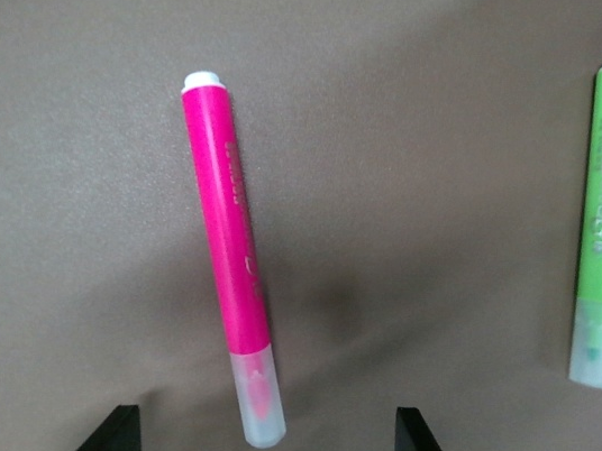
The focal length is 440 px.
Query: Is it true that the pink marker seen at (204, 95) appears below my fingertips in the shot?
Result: No.
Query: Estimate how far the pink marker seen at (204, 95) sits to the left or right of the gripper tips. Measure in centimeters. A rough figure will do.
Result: Roughly 2 cm to the left for the pink marker seen at (204, 95).
